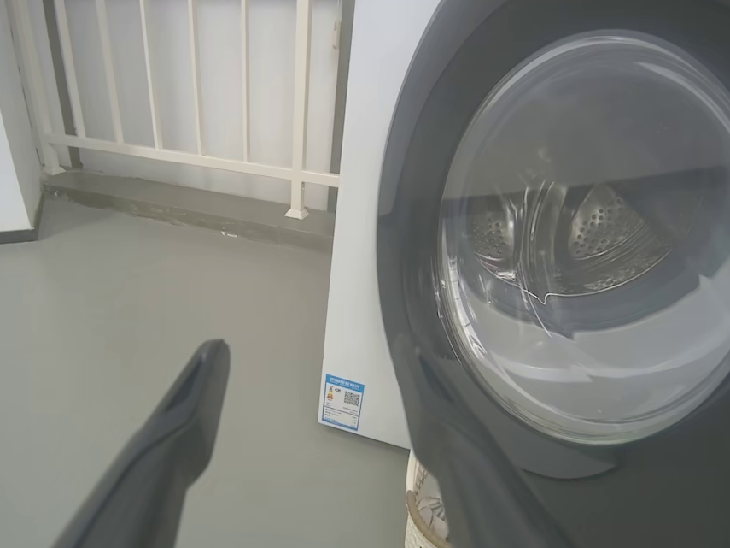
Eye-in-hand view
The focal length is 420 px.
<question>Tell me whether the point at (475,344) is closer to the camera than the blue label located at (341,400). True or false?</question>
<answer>true</answer>
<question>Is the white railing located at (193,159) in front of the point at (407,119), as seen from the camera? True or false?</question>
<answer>false</answer>
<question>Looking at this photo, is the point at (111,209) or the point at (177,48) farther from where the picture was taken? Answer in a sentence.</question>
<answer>The point at (111,209), it's more distant.</answer>
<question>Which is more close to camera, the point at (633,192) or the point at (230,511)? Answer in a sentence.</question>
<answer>That's the point at (633,192).</answer>
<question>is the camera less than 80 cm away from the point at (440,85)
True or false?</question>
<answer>true</answer>
